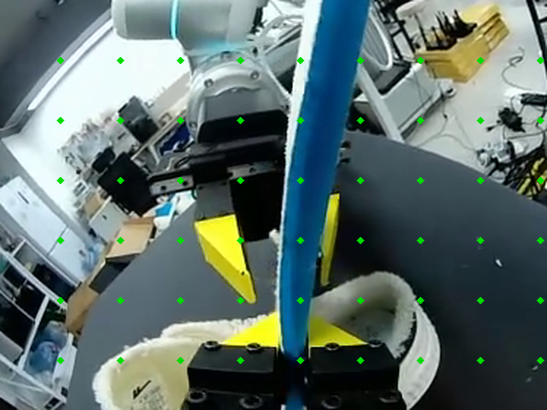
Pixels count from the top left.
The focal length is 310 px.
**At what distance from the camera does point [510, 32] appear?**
About 1689mm

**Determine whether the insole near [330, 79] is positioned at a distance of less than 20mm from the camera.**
No

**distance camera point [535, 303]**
About 120mm

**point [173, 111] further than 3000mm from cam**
Yes

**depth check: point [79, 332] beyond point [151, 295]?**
Yes

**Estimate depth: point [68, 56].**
About 3286mm

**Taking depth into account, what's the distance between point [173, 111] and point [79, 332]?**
About 3496mm

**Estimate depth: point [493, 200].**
About 188mm

